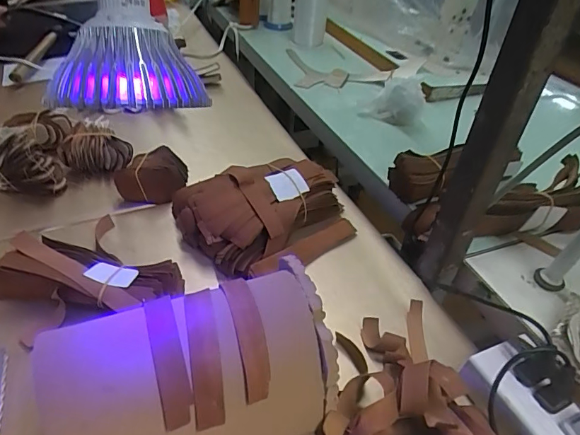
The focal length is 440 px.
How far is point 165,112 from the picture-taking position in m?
0.710

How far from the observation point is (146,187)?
1.801 feet

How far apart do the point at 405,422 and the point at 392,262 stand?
0.184 metres

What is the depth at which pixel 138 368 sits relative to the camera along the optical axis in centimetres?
28.5

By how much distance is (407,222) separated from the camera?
53.3 cm

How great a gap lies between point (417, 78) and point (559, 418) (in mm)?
491

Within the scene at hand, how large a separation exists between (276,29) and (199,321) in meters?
0.682

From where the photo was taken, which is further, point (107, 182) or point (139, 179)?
point (107, 182)

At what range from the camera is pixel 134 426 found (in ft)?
0.926

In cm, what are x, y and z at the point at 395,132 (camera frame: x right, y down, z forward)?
(16.5, -13.4, 70.1)

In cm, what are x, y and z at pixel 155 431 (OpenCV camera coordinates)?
(-9.0, 14.3, 28.9)

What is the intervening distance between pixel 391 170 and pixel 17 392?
457 mm

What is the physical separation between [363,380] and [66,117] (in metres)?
0.549

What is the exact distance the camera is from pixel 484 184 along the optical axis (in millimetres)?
398

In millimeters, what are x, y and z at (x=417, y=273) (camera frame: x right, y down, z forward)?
(140, 62, 492)

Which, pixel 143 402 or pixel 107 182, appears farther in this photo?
pixel 107 182

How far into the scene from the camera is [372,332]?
16.87 inches

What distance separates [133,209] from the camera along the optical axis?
0.554m

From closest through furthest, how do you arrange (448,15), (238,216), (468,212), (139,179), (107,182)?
1. (468,212)
2. (238,216)
3. (139,179)
4. (107,182)
5. (448,15)

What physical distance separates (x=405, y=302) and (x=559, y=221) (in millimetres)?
201

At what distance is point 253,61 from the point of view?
0.895 m

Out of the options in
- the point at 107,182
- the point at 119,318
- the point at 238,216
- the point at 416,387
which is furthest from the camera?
the point at 107,182

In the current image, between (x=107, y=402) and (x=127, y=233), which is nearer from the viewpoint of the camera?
(x=107, y=402)
